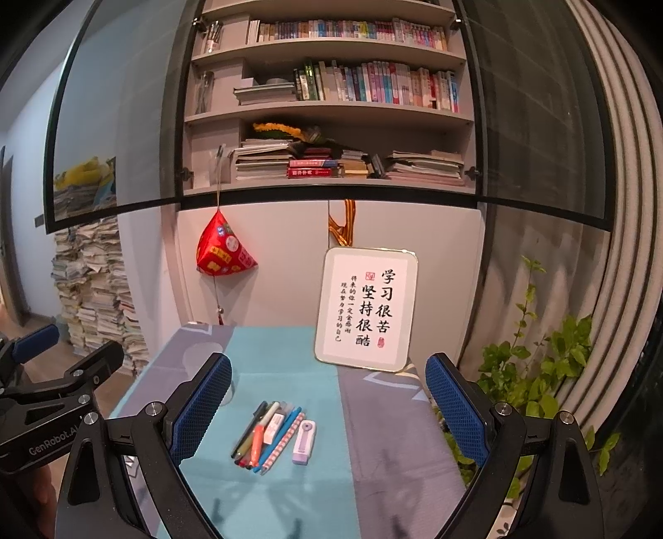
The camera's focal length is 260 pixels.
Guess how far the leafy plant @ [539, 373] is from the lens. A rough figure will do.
About 47 centimetres.
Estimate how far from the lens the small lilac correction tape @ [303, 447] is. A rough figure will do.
About 30 centimetres.
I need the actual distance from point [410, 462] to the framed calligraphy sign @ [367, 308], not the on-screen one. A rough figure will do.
About 30 centimetres.
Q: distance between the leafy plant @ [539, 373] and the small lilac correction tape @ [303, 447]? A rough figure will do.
About 61 centimetres.
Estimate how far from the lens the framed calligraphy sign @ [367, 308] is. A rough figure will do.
About 50 centimetres.
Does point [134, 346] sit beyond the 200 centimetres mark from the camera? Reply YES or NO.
NO.
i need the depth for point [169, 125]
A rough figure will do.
About 60 centimetres.
